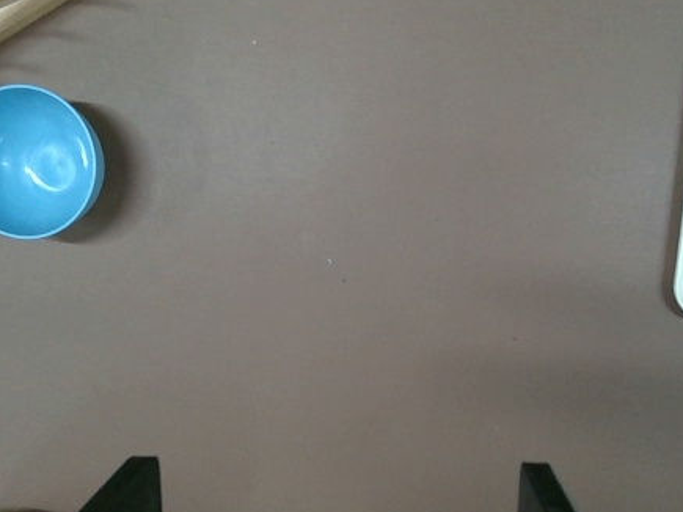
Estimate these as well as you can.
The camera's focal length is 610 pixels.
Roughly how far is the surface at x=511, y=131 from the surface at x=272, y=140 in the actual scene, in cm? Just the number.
22.4

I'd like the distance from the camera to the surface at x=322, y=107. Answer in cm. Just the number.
57.5

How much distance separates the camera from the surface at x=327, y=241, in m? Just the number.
0.585

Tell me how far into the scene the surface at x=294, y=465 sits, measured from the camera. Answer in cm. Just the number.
60.7

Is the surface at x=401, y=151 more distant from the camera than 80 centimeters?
No.

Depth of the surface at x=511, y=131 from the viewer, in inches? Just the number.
22.0

